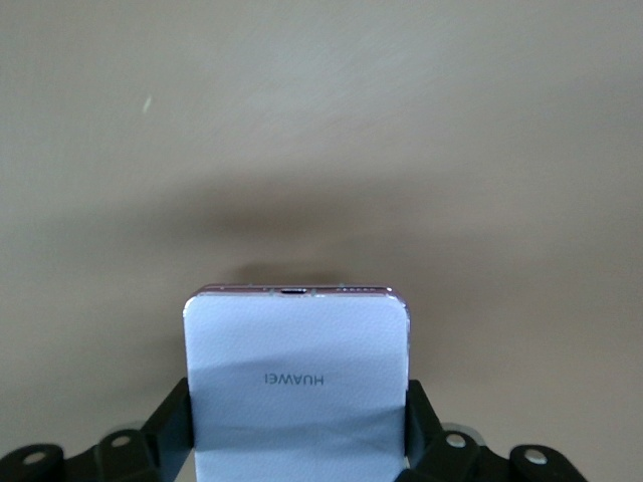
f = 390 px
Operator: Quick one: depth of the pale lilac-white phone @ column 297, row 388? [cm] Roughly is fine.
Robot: 13 cm
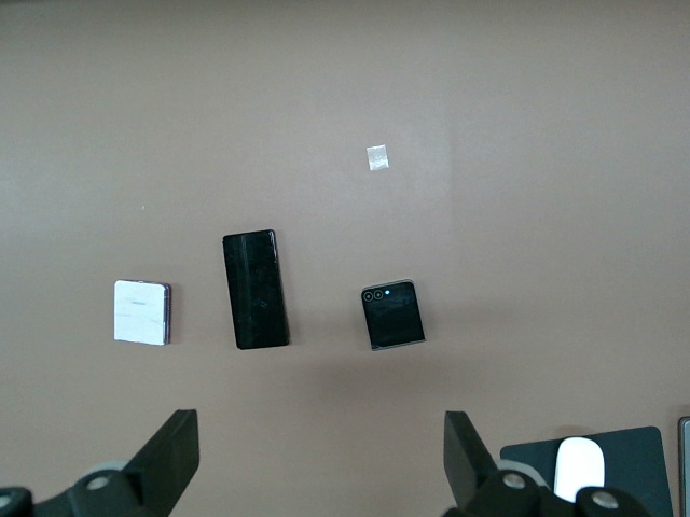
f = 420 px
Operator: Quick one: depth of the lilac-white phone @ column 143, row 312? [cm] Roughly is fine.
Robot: 57 cm
